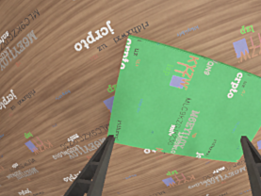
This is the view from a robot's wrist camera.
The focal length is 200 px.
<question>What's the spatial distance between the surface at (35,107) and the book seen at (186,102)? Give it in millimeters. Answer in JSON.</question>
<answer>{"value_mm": 205}</answer>
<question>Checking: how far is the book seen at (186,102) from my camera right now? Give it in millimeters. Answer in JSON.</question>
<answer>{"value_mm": 221}</answer>
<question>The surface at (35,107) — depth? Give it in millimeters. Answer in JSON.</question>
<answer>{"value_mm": 258}</answer>
